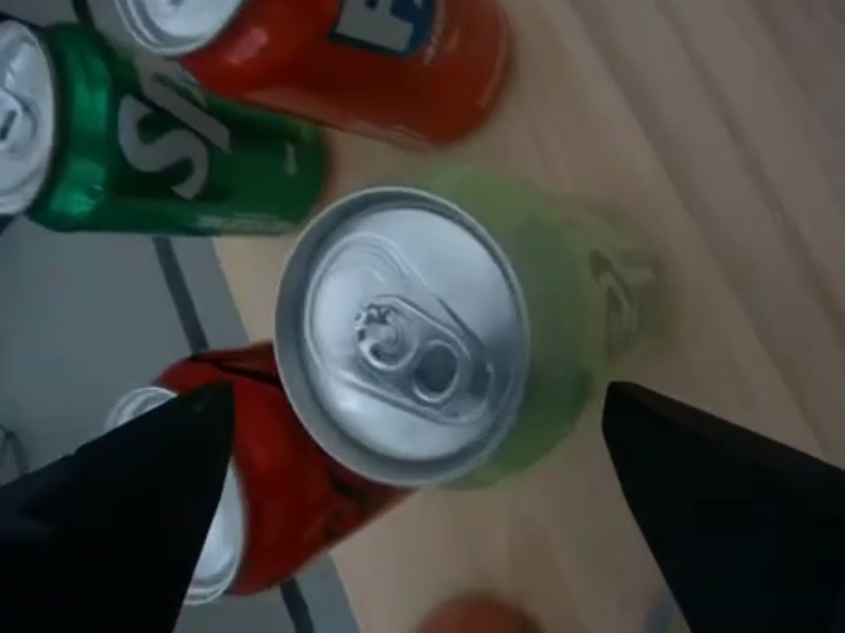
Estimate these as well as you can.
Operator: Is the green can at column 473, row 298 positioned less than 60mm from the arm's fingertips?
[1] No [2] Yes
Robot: [2]
